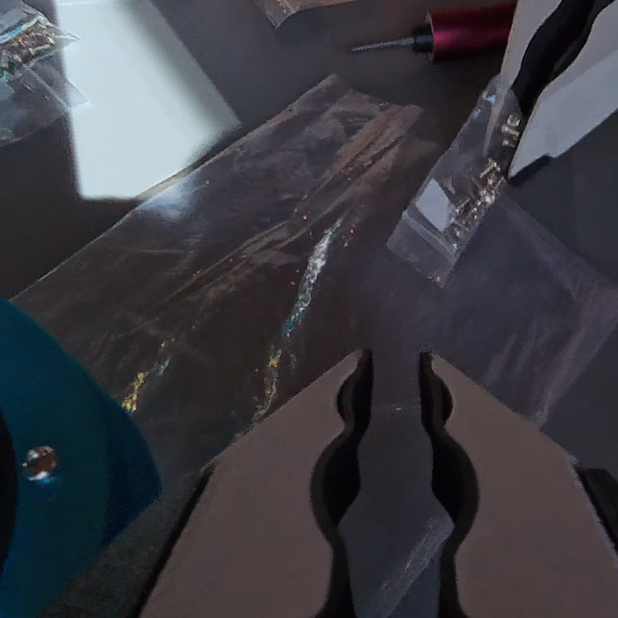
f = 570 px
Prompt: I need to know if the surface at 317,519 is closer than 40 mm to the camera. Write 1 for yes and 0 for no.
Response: 0

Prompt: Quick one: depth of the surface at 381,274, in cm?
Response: 22 cm or so.

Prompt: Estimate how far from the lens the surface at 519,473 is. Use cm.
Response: Around 9 cm.

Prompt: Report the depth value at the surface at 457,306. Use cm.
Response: Its depth is about 20 cm.

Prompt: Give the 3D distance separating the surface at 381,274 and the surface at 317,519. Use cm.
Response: 14 cm

